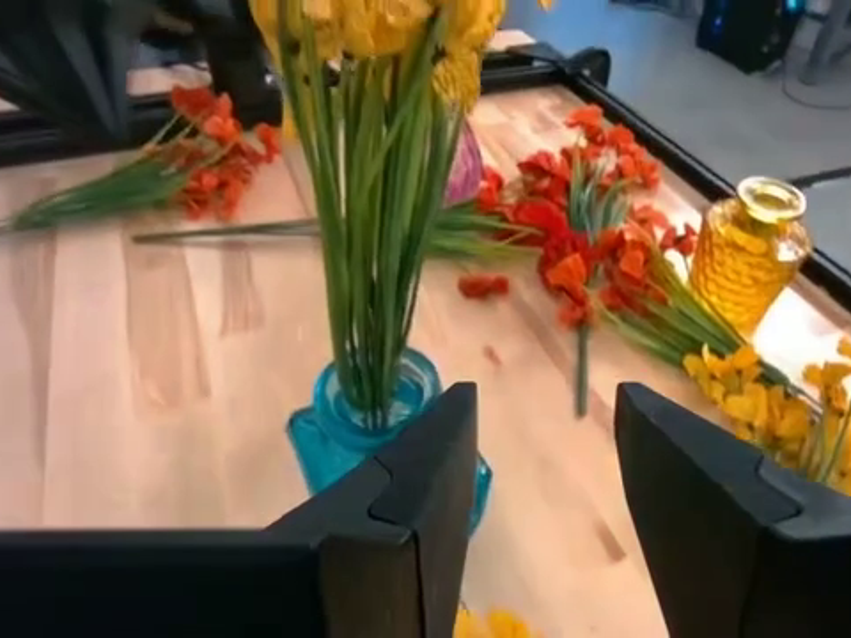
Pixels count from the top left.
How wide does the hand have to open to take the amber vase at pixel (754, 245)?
I'd estimate 70 mm.

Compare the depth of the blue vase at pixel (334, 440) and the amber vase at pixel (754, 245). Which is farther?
It's the amber vase.

